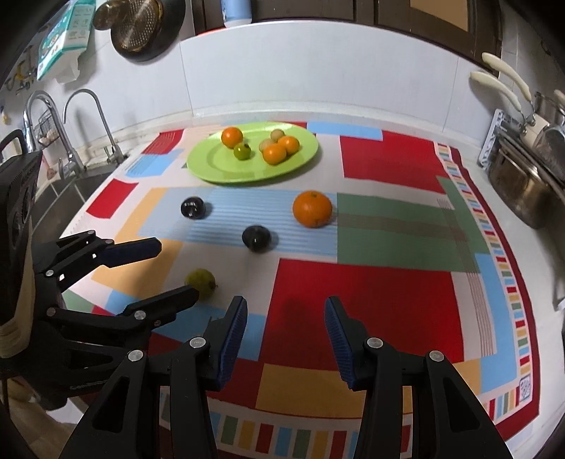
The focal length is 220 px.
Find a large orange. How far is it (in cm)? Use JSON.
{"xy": [313, 209], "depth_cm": 21.3}
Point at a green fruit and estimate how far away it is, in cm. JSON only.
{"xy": [201, 279], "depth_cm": 17.0}
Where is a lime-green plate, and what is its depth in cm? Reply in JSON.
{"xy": [210, 161], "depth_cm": 32.7}
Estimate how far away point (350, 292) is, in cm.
18.4
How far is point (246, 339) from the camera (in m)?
0.16
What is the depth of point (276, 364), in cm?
14.7
